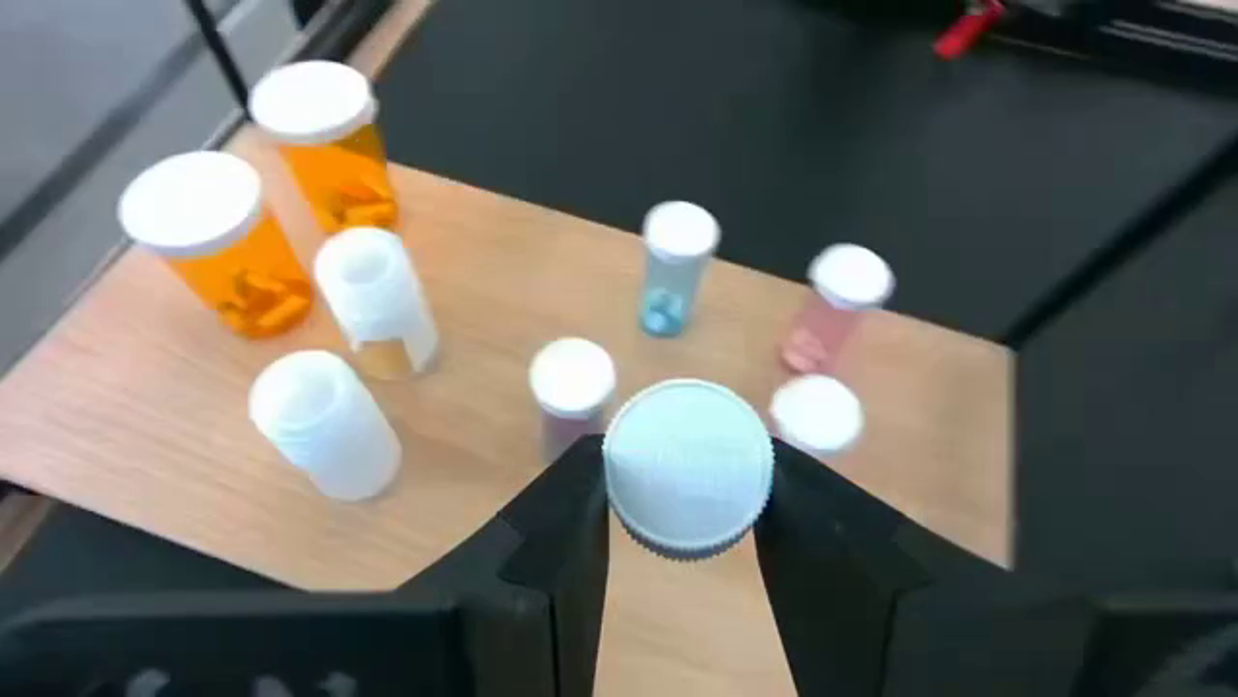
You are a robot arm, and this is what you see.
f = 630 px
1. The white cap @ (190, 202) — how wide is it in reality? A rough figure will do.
~5 centimetres
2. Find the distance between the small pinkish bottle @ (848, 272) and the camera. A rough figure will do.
~23 centimetres
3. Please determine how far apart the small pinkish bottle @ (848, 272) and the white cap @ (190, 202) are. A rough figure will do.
~23 centimetres
